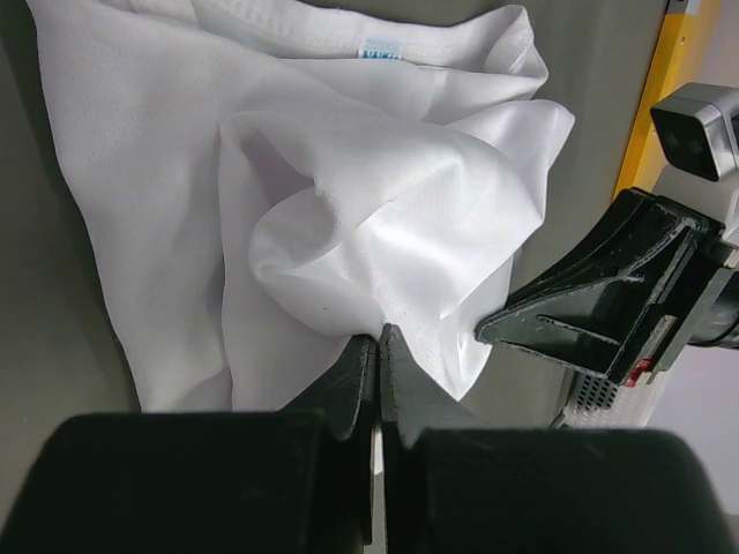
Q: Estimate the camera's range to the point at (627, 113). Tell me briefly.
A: The point at (627, 113) is at a depth of 44.9 centimetres.
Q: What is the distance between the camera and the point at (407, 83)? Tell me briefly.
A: The distance from the camera to the point at (407, 83) is 19.5 centimetres.
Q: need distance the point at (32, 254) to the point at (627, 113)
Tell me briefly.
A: Taking depth into account, the point at (32, 254) and the point at (627, 113) are 50.3 centimetres apart.
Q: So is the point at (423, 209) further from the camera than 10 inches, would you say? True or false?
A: false
